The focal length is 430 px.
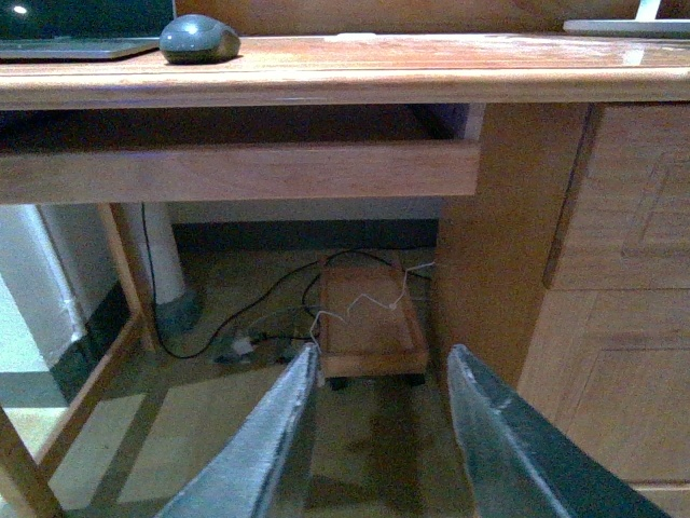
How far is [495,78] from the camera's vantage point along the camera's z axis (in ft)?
1.095

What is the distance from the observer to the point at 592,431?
60.4cm

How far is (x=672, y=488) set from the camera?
0.674m

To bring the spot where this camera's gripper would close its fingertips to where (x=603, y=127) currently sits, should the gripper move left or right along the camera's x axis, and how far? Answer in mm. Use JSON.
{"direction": "right", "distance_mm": 219}

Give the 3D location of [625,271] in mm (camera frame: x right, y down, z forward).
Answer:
(302, 8, 458)

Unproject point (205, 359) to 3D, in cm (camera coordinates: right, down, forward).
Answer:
(-38.1, 26.0, 116.6)

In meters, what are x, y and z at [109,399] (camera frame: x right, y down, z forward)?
(-0.581, 0.334, 1.049)

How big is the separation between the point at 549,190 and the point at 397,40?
30.7 cm

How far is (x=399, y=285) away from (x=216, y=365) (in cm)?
56.4

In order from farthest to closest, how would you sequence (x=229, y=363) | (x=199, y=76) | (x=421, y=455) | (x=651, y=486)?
(x=229, y=363), (x=421, y=455), (x=651, y=486), (x=199, y=76)

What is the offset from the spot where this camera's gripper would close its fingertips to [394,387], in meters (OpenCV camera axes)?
(0.113, 0.284, 0.964)

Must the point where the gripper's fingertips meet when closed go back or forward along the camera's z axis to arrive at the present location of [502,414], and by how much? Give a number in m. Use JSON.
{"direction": "back", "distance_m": 0.025}

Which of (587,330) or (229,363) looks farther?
(229,363)

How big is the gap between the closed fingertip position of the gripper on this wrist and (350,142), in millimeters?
287

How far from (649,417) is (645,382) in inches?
2.94

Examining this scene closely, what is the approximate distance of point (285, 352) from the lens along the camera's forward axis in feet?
3.893

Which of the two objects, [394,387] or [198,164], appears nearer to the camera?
[198,164]

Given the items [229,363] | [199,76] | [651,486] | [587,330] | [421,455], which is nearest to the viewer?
[199,76]

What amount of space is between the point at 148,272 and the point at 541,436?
1.229 meters

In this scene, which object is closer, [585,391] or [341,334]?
[585,391]

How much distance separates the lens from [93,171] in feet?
1.200

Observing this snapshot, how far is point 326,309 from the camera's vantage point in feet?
3.916

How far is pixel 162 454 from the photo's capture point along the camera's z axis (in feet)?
3.014

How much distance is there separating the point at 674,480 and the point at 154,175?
85.0 cm

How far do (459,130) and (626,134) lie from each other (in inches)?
5.90

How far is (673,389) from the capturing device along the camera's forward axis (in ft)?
1.839

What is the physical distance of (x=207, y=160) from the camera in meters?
0.360
